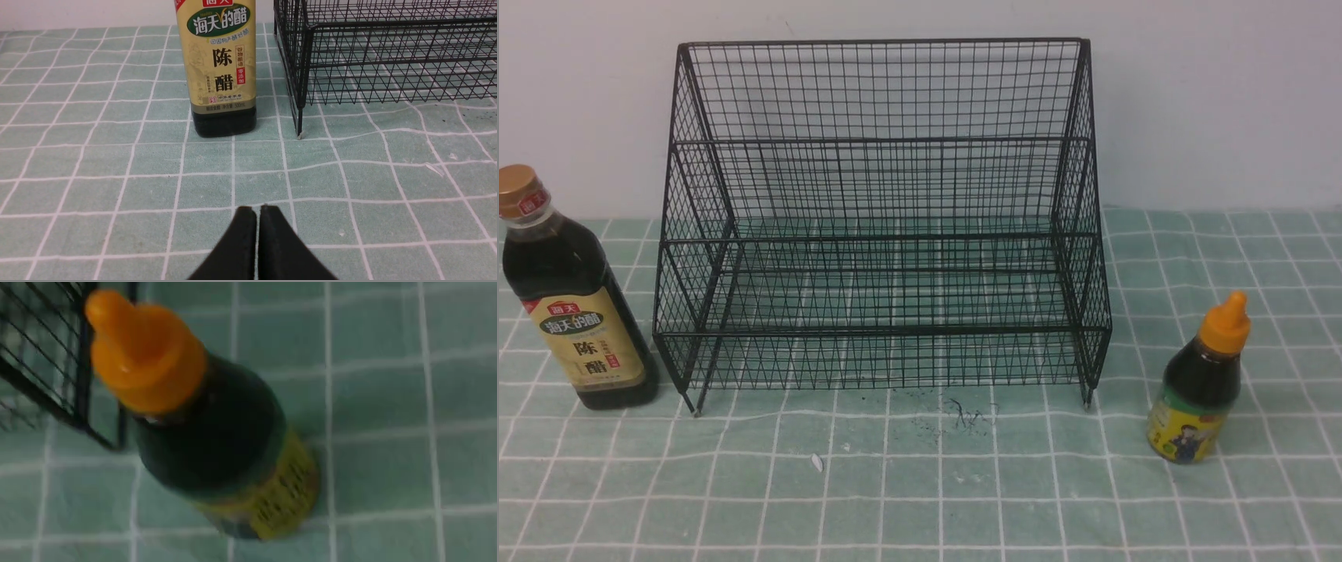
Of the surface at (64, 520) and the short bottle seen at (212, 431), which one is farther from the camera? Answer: the surface at (64, 520)
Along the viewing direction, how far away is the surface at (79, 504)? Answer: 0.425 m
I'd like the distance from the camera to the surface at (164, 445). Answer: 0.295 m
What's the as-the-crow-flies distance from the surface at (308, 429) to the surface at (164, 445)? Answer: 0.129 m
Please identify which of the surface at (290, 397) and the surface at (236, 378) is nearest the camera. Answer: the surface at (236, 378)
